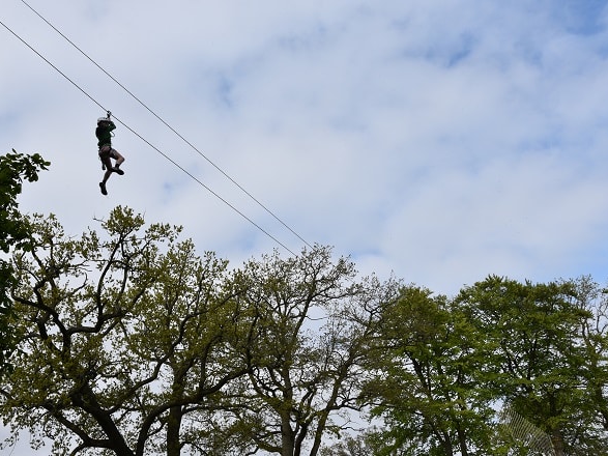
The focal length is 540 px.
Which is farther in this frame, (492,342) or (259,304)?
(492,342)

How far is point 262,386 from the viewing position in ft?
73.8

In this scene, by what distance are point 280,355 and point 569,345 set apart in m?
18.8

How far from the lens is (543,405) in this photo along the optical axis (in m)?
29.2

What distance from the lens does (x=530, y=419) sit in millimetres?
28867

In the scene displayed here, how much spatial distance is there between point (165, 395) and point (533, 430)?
12670 millimetres

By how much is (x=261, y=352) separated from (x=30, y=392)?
7.85 meters

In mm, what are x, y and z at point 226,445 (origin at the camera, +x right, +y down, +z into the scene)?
(-3166, 8835, 21955)

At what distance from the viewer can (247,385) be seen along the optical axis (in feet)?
73.0

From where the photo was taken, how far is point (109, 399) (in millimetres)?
18611

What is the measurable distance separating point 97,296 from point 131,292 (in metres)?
1.59

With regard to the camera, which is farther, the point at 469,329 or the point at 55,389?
the point at 469,329

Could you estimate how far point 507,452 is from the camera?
24.0m

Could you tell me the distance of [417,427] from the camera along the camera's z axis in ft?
91.8

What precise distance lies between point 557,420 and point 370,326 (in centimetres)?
1110

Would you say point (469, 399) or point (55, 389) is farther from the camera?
point (469, 399)

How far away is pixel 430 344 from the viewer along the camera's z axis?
29.4m

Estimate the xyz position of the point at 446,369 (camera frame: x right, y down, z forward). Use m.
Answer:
(7.71, 7.64, 29.43)

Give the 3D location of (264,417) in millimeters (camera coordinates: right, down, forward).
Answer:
(-1706, 8172, 23353)

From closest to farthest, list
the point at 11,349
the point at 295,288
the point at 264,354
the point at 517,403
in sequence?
the point at 11,349 < the point at 264,354 < the point at 295,288 < the point at 517,403

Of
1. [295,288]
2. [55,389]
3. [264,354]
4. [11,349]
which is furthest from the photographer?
[295,288]

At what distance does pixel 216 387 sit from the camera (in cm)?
1894

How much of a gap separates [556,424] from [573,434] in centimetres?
292
